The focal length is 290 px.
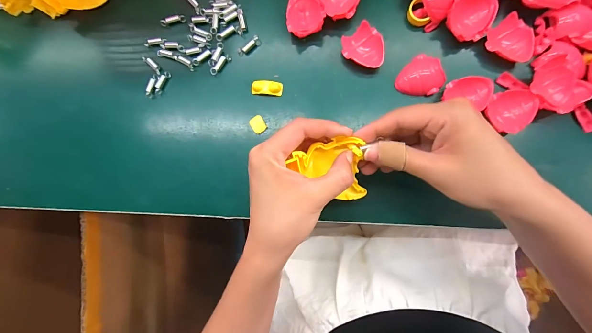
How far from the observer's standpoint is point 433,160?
0.20m

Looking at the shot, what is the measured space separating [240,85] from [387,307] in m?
0.30

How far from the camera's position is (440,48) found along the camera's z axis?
302mm

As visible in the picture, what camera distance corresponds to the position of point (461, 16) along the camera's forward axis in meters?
0.27

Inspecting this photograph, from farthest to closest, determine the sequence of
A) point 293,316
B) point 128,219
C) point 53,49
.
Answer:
point 53,49
point 128,219
point 293,316

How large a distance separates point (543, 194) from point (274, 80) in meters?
0.25

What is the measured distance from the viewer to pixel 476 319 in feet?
1.03

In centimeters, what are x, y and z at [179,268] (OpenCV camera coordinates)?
(-22.5, 19.7, 55.1)

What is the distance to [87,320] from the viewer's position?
33.6 centimetres

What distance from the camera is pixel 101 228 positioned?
14.34 inches

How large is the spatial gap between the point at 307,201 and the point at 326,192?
0.050 ft

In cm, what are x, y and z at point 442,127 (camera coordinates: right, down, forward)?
(10.1, -2.6, 19.6)

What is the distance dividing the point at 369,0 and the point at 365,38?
0.05 meters

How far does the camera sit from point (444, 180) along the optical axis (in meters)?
0.20

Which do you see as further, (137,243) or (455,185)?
(137,243)

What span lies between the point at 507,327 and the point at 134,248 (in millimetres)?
501

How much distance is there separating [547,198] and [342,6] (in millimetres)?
243

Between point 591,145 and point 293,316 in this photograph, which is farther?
point 293,316

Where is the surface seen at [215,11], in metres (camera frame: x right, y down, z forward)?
(-0.089, -0.172, 0.316)

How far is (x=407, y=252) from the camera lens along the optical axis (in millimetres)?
347

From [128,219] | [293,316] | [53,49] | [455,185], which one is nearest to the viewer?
[455,185]

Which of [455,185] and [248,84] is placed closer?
[455,185]

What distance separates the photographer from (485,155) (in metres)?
0.19
